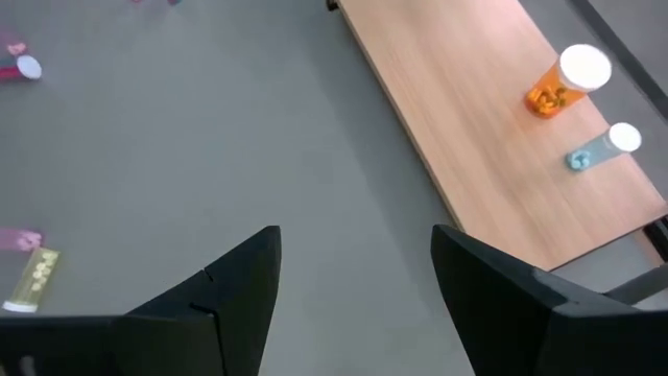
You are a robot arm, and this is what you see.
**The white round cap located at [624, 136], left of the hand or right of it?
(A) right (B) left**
A

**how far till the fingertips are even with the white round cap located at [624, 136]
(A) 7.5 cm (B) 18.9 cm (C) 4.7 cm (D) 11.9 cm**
B

